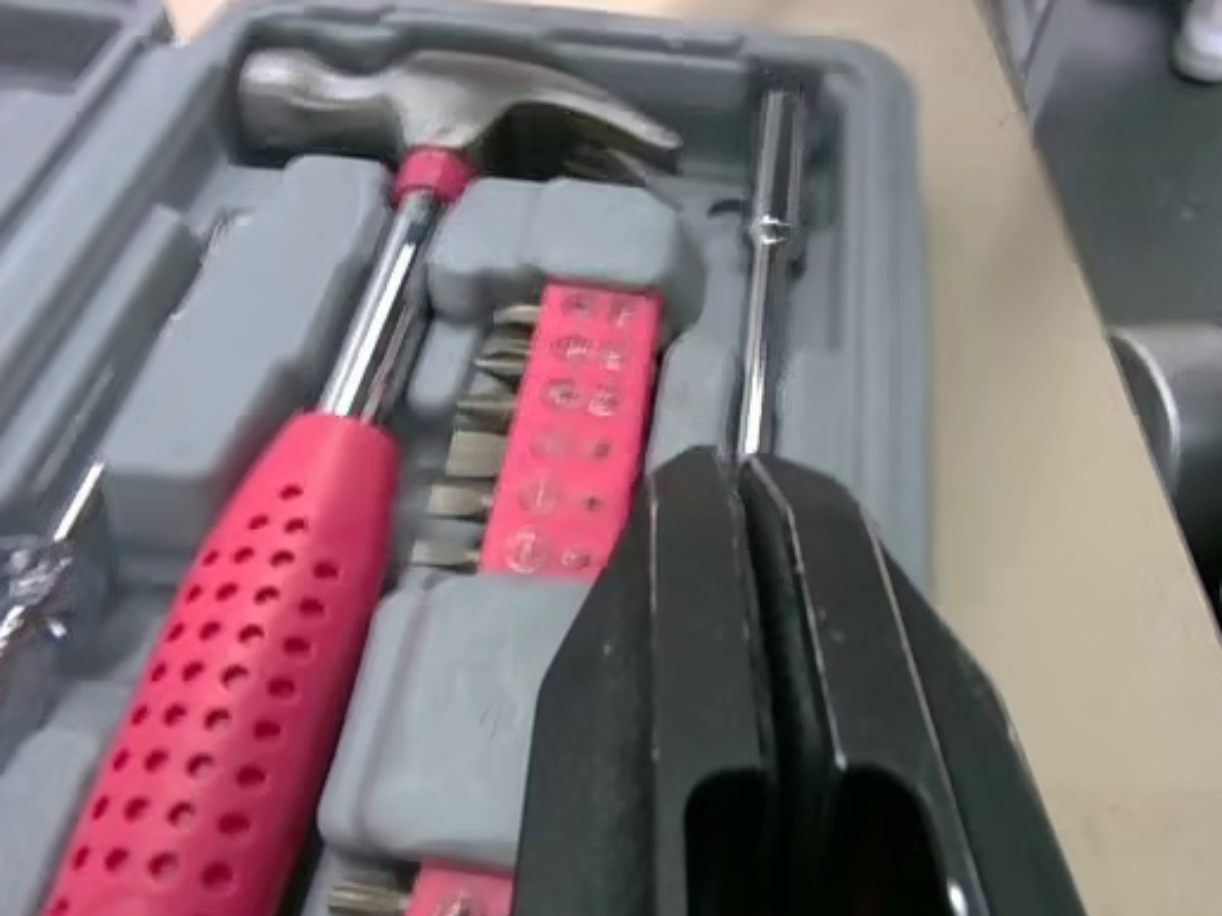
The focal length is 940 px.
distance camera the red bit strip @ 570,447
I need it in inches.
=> 4.7 in
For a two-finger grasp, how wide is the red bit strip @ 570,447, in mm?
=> 18 mm
